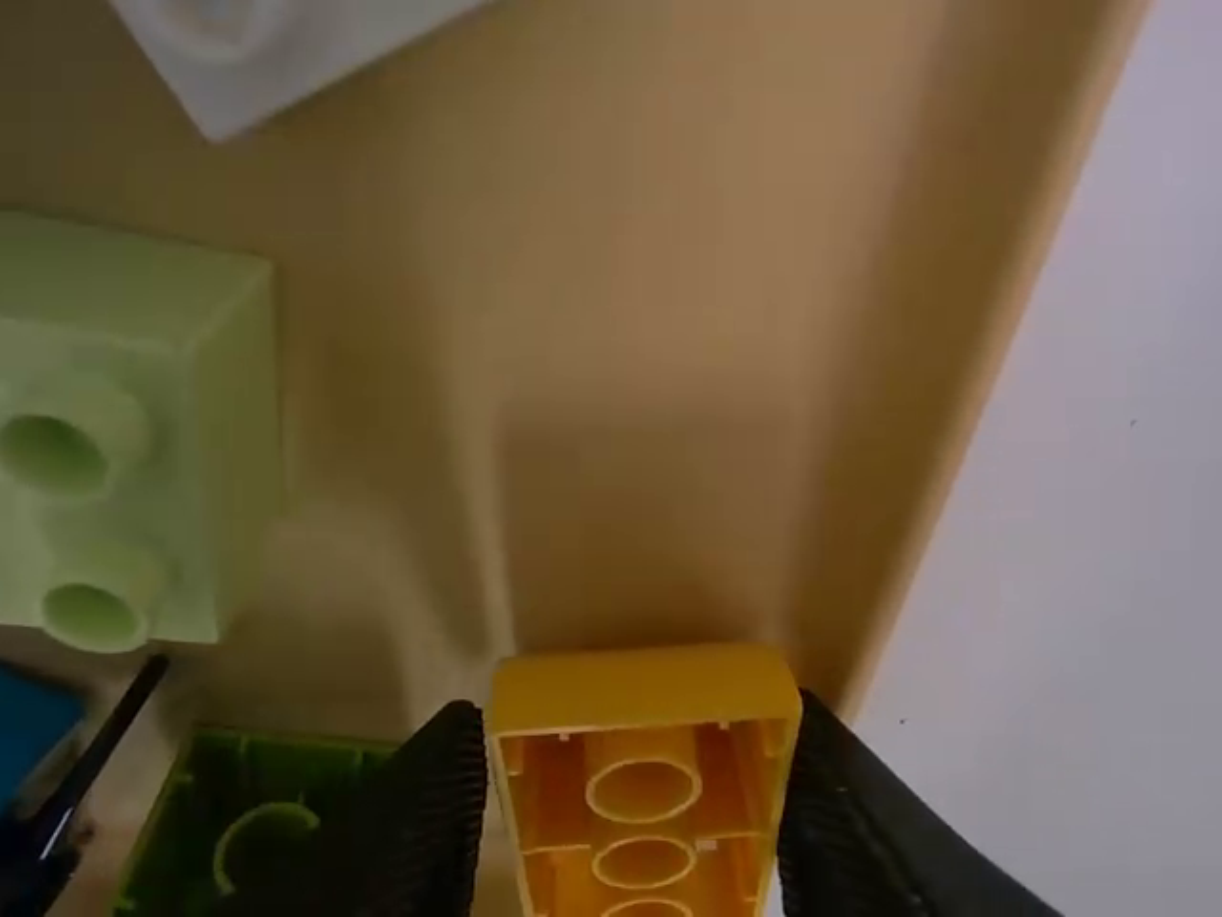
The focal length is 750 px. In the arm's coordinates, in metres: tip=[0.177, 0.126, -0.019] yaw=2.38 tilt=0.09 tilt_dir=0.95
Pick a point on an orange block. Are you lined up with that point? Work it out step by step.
Orange block: at (648, 694)
Where the gripper would land: (631, 736)
Offset right in the image ≈ 0.002 m
Offset up in the image ≈ 0.020 m
Image right, in the arm's axes = (cos(yaw), sin(yaw)) = (cos(2.38), sin(2.38)) = (-0.724, 0.690)
Image up, in the arm's axes = (-sin(yaw), cos(yaw)) = (-0.690, -0.724)
Move = offset right * image right + offset up * image up = 0.002 * (-0.724, 0.690) + 0.020 * (-0.690, -0.724) = (-0.015, -0.013) m
Goal = tip + move = (0.177, 0.126) + (-0.015, -0.013) = (0.162, 0.113) m
Distance to move = sqrt((-0.015)^2 + (-0.013)^2) = 0.01985 m
Lined up (within 0.02 m)? 0.01985 < 0.02, so yes
